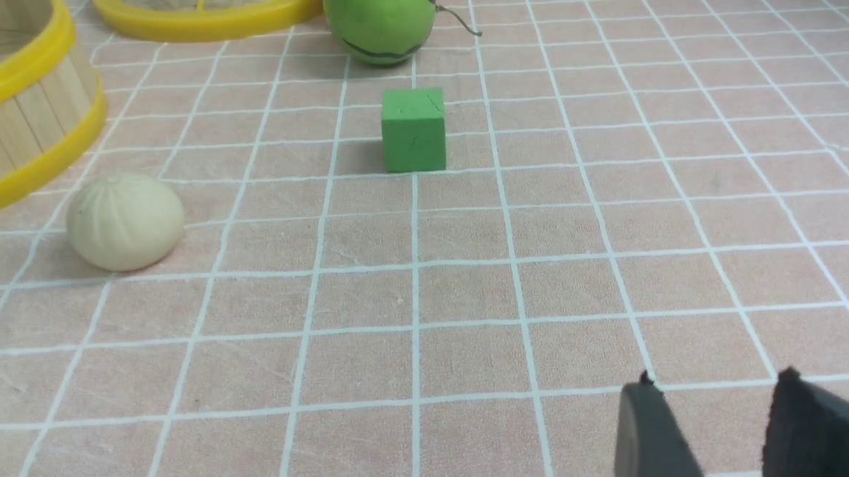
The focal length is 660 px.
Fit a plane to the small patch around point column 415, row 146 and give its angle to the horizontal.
89 degrees

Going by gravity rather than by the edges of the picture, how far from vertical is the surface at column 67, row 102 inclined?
2 degrees

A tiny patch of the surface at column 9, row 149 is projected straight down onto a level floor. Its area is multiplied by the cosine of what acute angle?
88 degrees

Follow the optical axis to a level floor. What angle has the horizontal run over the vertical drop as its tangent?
49 degrees

